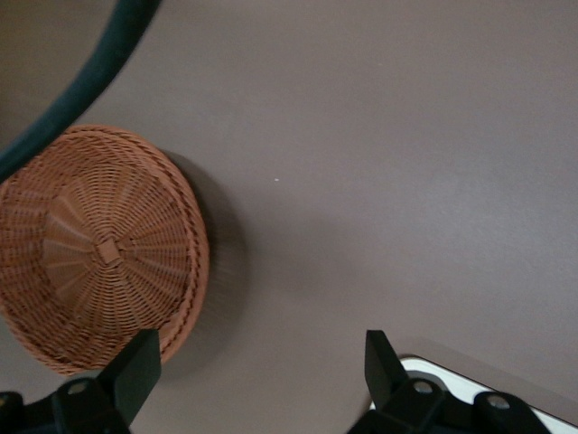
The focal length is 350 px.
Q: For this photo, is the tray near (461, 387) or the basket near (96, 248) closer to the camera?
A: the tray
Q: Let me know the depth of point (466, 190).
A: about 358 millimeters
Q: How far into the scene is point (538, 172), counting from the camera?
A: about 344 millimeters
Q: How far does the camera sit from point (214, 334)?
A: about 422 millimeters
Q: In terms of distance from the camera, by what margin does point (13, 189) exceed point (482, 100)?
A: about 65 millimeters
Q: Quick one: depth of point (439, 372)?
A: about 366 millimeters
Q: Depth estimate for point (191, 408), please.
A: about 433 millimeters
